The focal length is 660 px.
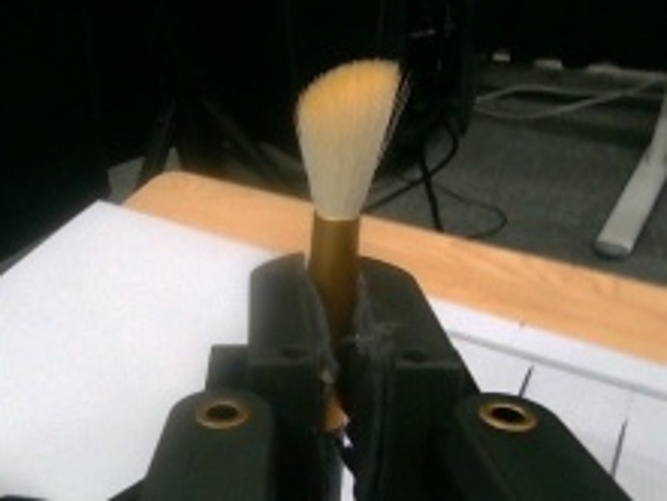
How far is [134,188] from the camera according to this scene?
159.2cm

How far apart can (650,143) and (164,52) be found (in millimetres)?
1246

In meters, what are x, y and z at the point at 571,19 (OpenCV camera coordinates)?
(0.691, -0.676, 2.046)

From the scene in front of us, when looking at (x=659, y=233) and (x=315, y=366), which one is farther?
(x=659, y=233)

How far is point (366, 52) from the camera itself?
1.467m

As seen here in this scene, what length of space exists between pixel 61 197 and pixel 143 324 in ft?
3.407

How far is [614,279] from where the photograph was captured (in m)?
0.511

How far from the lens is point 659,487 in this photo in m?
0.296

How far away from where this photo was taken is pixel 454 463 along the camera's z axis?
0.228ft

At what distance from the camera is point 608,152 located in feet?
5.830

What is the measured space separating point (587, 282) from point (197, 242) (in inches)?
12.03

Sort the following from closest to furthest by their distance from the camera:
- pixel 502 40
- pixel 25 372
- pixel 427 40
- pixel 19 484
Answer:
pixel 19 484
pixel 25 372
pixel 427 40
pixel 502 40

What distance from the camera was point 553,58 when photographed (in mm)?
2147

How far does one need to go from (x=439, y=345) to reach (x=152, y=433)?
1.159ft

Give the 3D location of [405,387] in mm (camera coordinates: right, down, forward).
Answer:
(8, 16, 75)

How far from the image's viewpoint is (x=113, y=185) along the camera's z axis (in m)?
1.599

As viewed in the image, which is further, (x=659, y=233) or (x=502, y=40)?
(x=502, y=40)

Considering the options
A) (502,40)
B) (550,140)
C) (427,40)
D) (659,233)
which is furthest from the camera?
(502,40)

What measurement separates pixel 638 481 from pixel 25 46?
4.149ft

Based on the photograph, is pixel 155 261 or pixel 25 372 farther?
pixel 155 261

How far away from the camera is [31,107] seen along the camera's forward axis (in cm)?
125.9

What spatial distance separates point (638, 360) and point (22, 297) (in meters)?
0.445

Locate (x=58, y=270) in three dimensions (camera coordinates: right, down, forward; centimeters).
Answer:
(-23.0, 1.6, 52.7)
